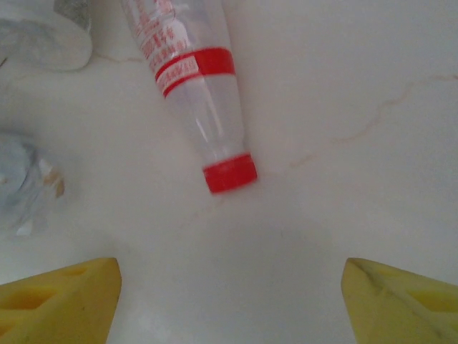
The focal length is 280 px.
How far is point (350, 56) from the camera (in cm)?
17.6
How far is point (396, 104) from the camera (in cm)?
16.9
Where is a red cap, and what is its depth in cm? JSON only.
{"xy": [226, 175], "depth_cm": 15.5}
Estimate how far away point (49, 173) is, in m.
0.173
